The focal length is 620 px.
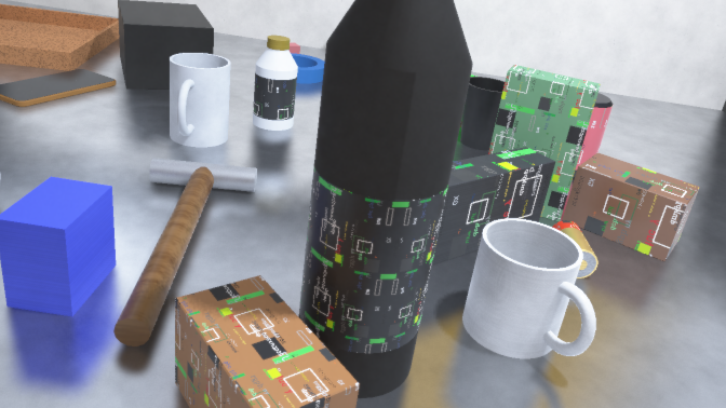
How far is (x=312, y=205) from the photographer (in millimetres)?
401

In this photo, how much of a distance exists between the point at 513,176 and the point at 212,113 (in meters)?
0.377

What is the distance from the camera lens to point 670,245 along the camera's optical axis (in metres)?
0.658

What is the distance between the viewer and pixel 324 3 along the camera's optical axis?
128.3 cm

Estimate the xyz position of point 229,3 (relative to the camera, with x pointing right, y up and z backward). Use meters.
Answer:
(-0.278, 0.419, -1.302)

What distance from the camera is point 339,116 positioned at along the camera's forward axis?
35.6 centimetres

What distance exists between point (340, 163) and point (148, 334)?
199 millimetres

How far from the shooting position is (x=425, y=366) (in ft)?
1.552

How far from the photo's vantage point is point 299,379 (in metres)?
0.345

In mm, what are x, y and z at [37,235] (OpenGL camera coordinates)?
(-228, -22, -446)

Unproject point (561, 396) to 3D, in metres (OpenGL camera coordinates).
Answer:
(0.147, -0.143, -0.462)

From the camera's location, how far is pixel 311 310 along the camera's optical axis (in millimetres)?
423

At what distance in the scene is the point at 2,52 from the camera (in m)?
0.963

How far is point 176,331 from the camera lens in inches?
15.95

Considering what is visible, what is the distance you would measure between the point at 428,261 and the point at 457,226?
0.646ft

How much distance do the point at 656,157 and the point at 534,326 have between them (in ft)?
2.036

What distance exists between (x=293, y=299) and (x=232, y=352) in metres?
0.170
